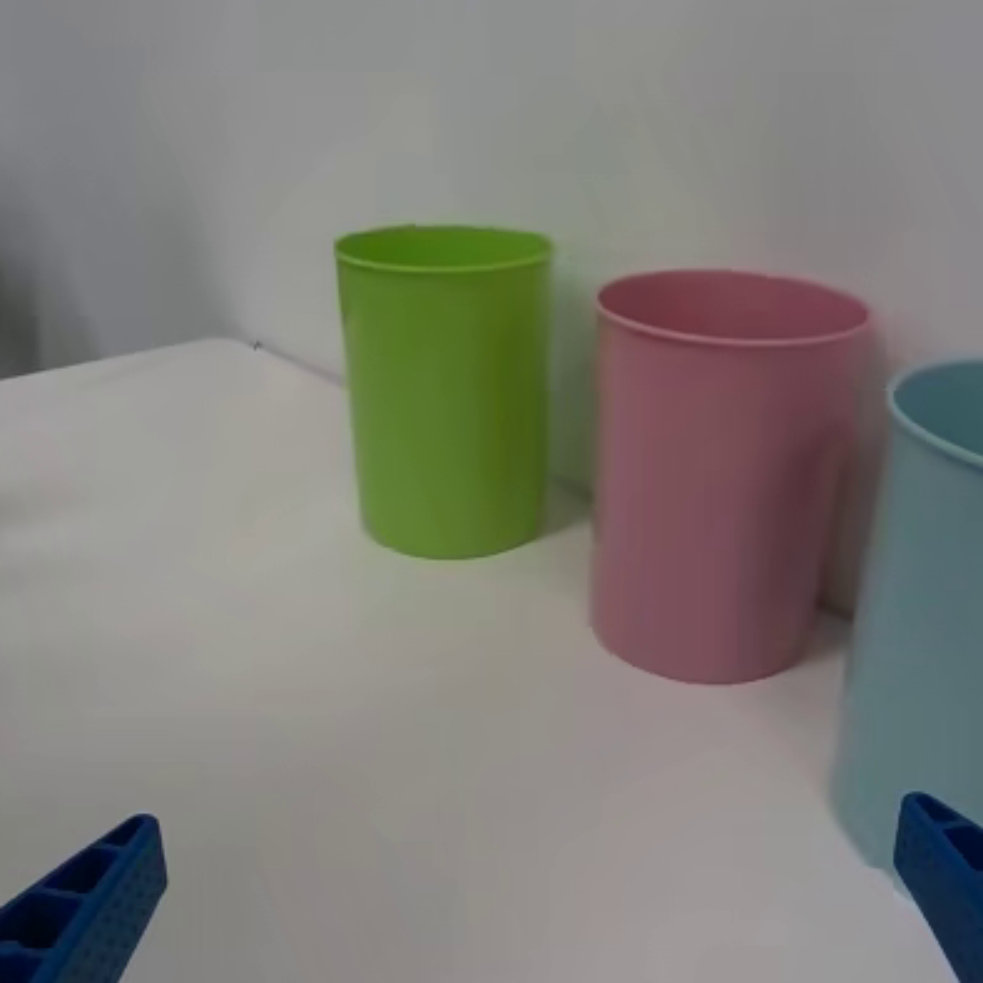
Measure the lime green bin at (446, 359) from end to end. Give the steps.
Real size ≈ 26.5 cm
Opposite edges: (444, 227), (444, 556)
Size in pixels = 556 - 227 = 329 px
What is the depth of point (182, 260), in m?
1.28
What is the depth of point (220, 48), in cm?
103.5
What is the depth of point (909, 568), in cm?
41.7
